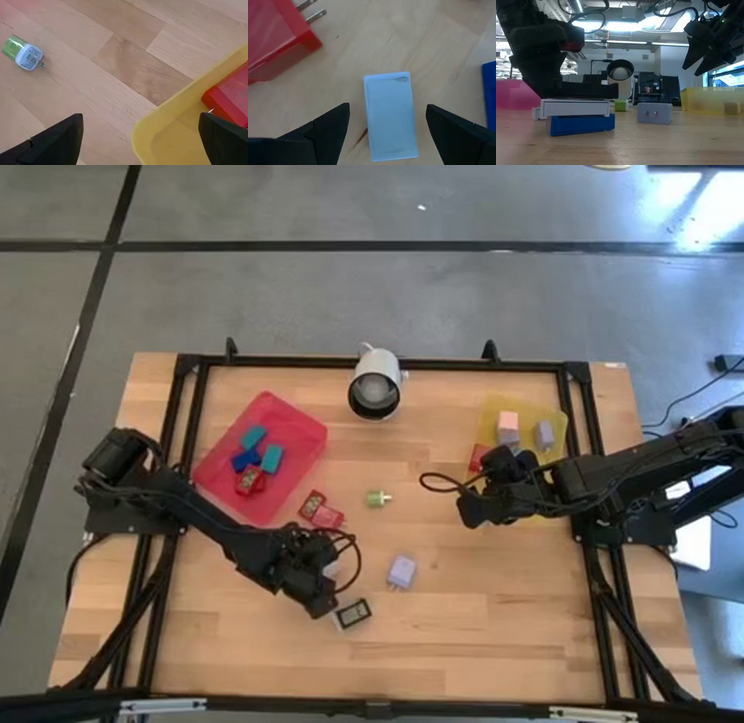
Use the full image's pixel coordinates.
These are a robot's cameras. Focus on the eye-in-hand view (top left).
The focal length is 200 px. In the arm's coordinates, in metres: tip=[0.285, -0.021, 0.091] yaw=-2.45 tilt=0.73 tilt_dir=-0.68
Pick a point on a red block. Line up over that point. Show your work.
Red block: at (245, 93)
Spot straight below the gripper: (154, 142)
Error right in the picture ≈ 0.084 m
Error up in the picture ≈ 0.038 m
Picture right, in the arm's axes = (cos(yaw), sin(yaw)) = (cos(-2.45), sin(-2.45)) = (-0.770, -0.638)
Picture up, in the arm's axes = (-sin(yaw), cos(yaw)) = (0.638, -0.770)
Move = error right × picture right + error up × picture up = 0.084 × (-0.770, -0.638) + 0.038 × (0.638, -0.770) = (-0.040, -0.083) m
Target = tip + move = (0.285, -0.021) + (-0.040, -0.083) = (0.245, -0.104) m
Distance to move = √((-0.040)² + (-0.083)²) = 0.092 m
Lined up already (within 0.02 m)? 0.092 ≥ 0.02, so no
